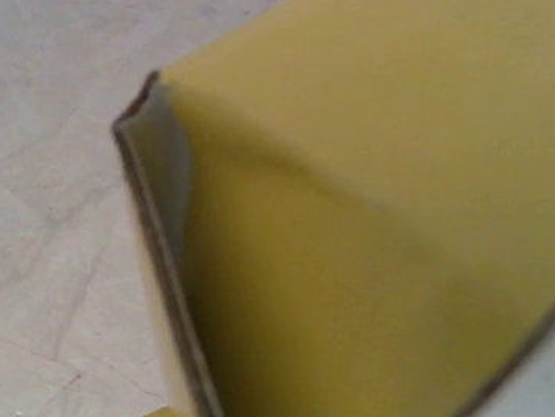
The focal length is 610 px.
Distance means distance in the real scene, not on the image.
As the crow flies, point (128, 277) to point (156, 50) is 13.6 cm.
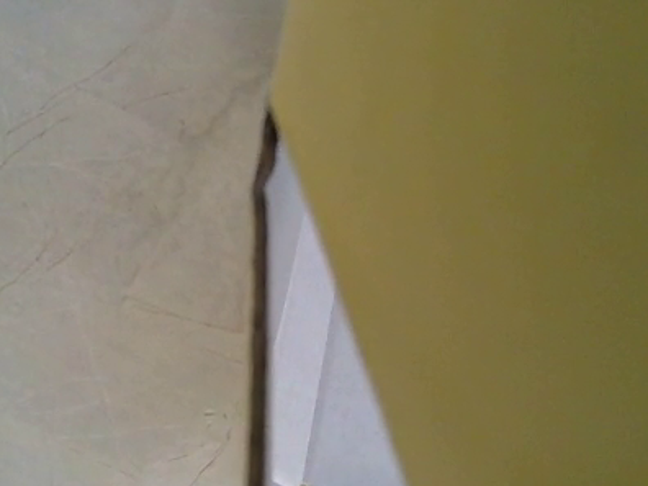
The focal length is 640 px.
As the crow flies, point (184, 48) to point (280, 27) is 4.0 cm.
